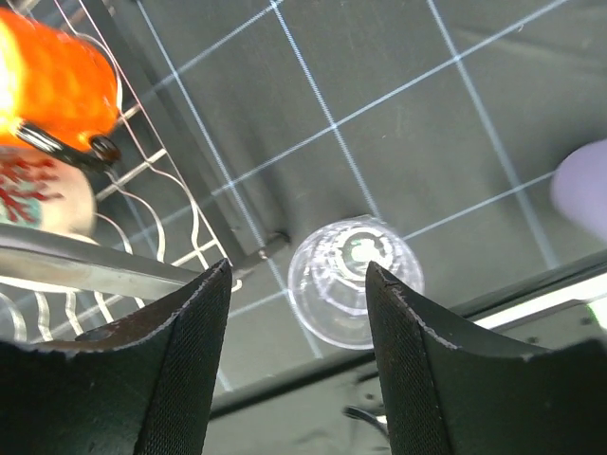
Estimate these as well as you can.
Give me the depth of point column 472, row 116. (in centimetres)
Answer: about 28.0 centimetres
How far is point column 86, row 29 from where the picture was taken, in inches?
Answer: about 13.1 inches
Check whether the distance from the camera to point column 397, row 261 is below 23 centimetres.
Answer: no
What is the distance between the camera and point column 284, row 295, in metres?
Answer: about 0.340 metres
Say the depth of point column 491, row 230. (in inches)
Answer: about 11.4 inches
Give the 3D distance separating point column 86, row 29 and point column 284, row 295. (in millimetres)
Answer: about 300 millimetres
